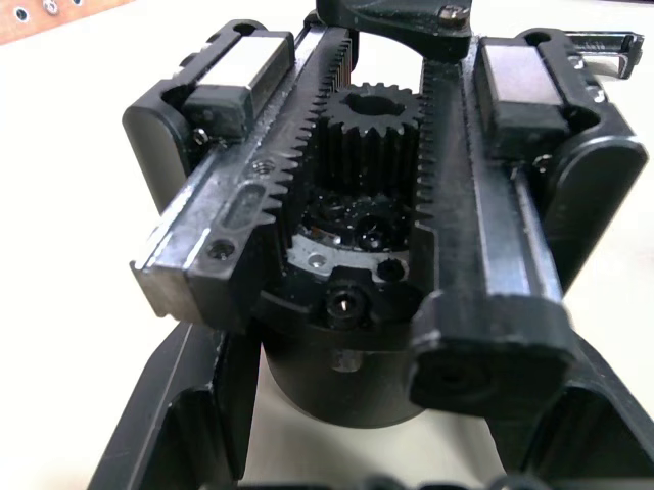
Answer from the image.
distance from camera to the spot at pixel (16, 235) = 13.6 cm
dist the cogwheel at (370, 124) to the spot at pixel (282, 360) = 4.2 cm
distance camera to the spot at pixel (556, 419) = 6.2 cm
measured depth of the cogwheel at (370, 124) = 6.2 cm
